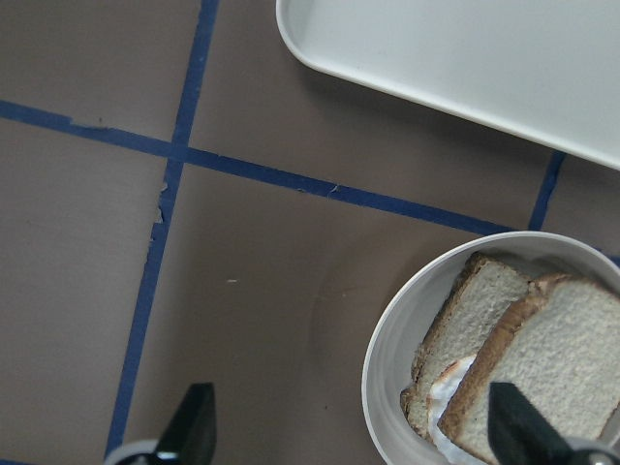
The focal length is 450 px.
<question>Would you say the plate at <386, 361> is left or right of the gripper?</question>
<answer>Right</answer>
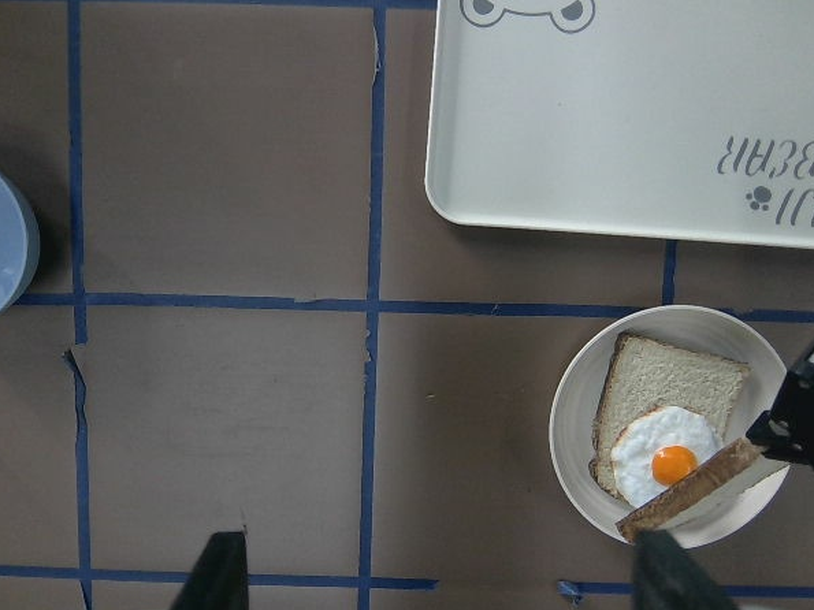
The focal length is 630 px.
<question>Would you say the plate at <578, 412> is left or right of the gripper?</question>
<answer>Right</answer>
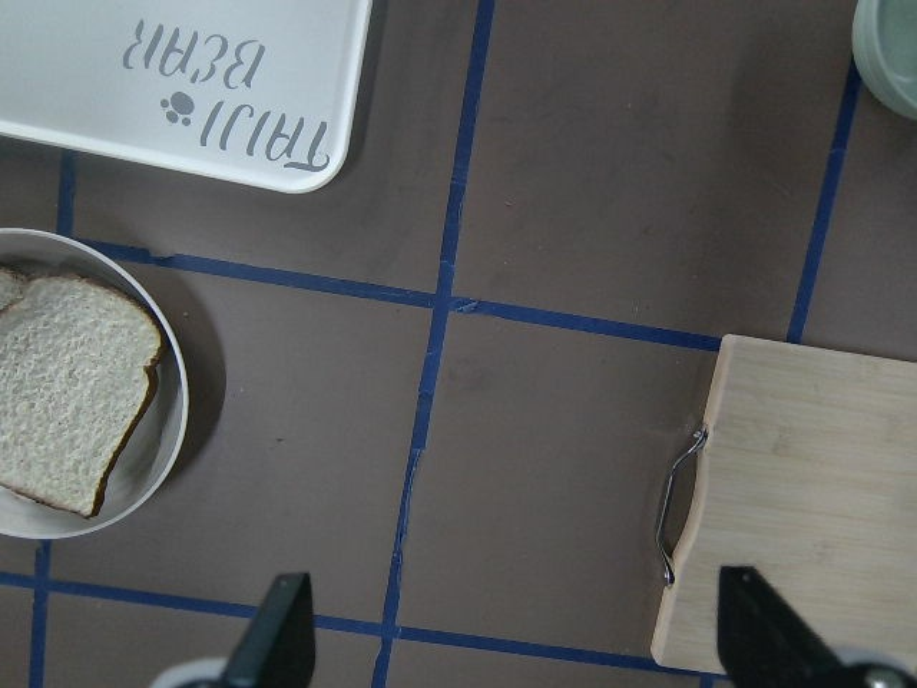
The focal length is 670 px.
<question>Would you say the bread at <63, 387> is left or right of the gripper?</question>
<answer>Left</answer>
